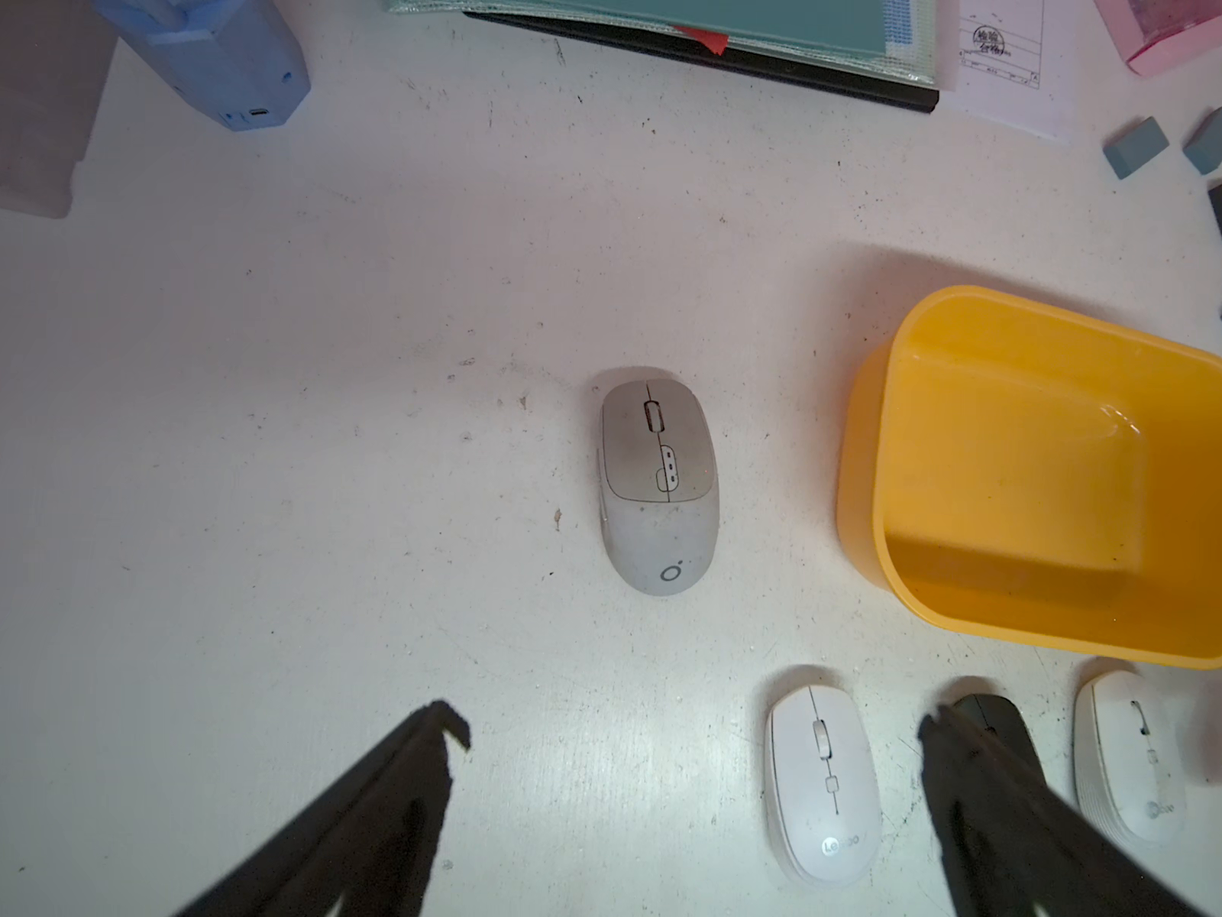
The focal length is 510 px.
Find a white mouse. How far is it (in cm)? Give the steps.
Pixel: (822, 800)
Edges: (765, 793), (876, 780)
Apparent span = sqrt((876 - 765)^2 + (793 - 780)^2) = 112 px
True span ≈ 6.2 cm
Depth = focal length * true span / apparent span = 510 * 6.2 / 112 = 28.2 cm
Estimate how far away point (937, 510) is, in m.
0.323
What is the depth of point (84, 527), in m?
0.241
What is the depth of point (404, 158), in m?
0.283
